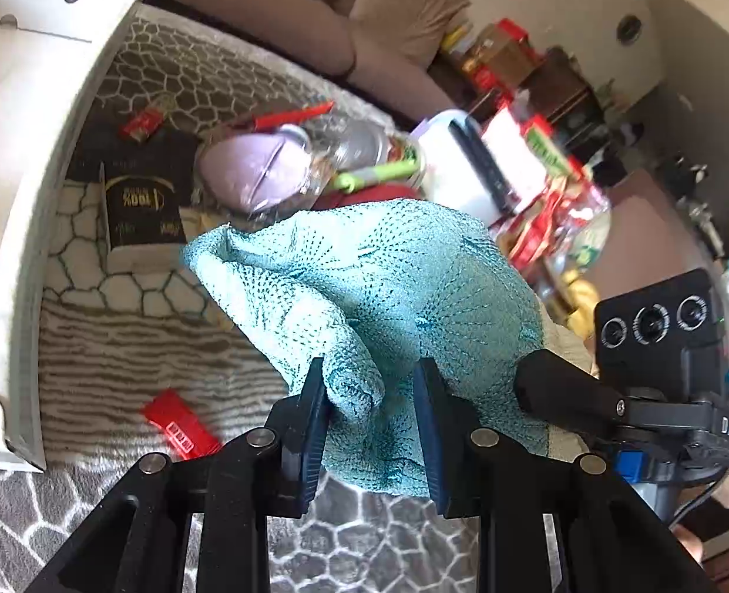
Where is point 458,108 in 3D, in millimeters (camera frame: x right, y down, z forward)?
(406, -811, 1385)

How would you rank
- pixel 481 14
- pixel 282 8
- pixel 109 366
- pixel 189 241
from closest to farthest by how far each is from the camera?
1. pixel 109 366
2. pixel 189 241
3. pixel 282 8
4. pixel 481 14

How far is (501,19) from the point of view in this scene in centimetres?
160.4

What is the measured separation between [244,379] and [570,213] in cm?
70.2

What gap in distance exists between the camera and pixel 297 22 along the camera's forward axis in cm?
81.8

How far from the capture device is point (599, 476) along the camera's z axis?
6.2 cm

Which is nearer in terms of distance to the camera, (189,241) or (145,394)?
(145,394)

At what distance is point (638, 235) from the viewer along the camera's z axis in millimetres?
1371

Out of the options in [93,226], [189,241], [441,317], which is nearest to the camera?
[441,317]

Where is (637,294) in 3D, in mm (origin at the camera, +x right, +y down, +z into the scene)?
(159, 1, 168)

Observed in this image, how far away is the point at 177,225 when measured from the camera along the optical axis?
0.200m

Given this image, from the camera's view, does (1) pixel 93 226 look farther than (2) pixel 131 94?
No

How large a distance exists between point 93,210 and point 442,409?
0.236 m

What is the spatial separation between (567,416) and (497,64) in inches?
88.72

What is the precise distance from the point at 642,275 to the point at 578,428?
5.806 ft

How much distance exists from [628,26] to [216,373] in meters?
3.366

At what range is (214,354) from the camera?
20.6 centimetres

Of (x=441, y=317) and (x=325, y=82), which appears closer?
(x=441, y=317)

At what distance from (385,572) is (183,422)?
16.2cm

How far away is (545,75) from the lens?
1.895 metres

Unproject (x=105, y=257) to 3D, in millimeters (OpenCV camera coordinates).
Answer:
(-159, -21, 181)

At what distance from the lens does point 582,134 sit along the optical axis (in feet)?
7.205

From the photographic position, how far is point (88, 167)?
0.193 meters
